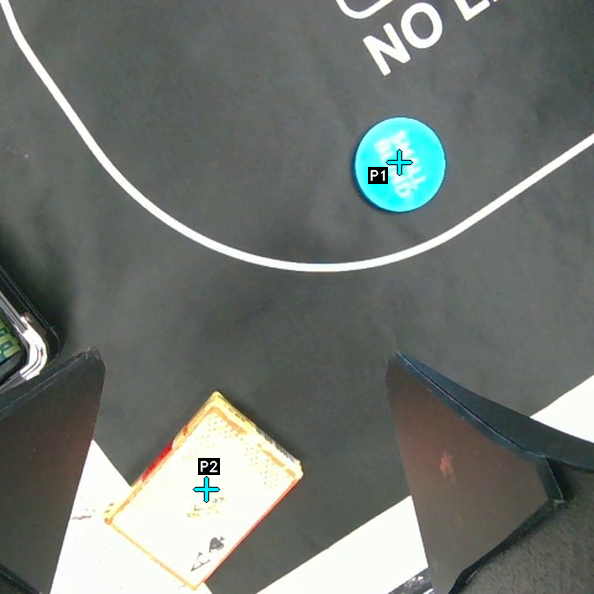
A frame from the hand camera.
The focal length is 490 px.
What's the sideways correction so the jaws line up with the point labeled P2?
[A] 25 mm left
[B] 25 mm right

A

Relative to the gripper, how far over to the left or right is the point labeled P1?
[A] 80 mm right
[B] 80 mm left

A

